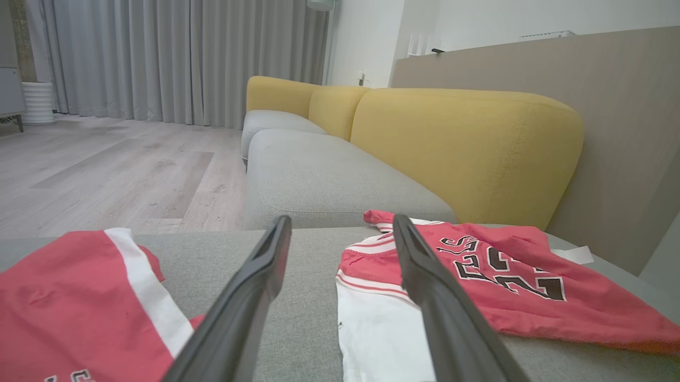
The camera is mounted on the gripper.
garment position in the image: column 584, row 312
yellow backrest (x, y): column 457, row 143
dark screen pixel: not in the image
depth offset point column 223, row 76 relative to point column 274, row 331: 282 centimetres
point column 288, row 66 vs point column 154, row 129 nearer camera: point column 154, row 129
